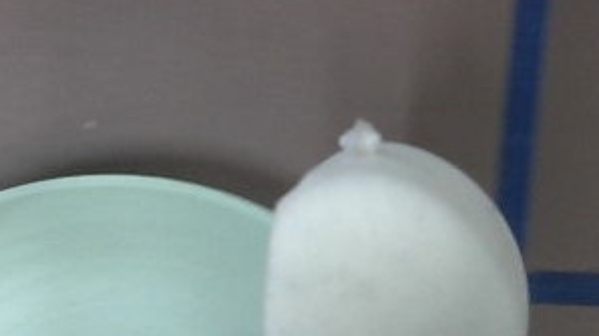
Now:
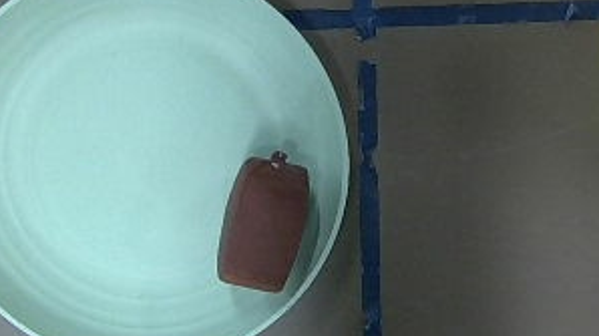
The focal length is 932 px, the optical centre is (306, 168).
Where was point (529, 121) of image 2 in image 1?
out of view
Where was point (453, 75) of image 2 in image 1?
out of view
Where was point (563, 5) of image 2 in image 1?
out of view
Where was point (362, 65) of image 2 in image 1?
out of view
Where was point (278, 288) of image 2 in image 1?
out of view
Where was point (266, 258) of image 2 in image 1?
out of view
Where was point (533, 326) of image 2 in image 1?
out of view
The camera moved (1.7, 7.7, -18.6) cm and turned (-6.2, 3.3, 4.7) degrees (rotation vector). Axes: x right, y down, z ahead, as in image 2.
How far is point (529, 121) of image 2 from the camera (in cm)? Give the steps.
Same point in image 1: out of view, so can't triangulate
Depth by eye ≈ 48.7 cm
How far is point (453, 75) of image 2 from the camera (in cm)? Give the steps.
Same point in image 1: out of view, so can't triangulate
Depth by eye ≈ 48.1 cm
